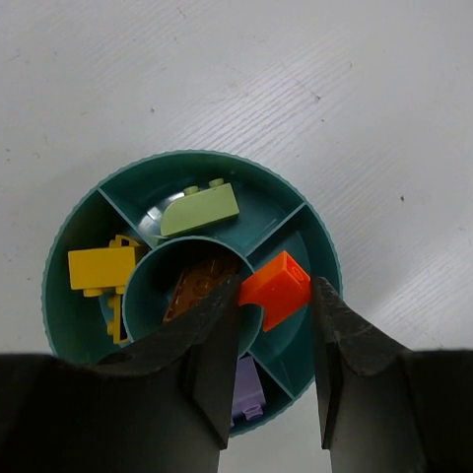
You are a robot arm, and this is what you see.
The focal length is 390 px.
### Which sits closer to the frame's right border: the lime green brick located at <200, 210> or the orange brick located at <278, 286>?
The orange brick

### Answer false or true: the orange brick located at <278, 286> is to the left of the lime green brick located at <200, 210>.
False

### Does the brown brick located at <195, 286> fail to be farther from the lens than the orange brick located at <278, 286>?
No

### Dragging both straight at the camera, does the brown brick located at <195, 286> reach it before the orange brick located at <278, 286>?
No

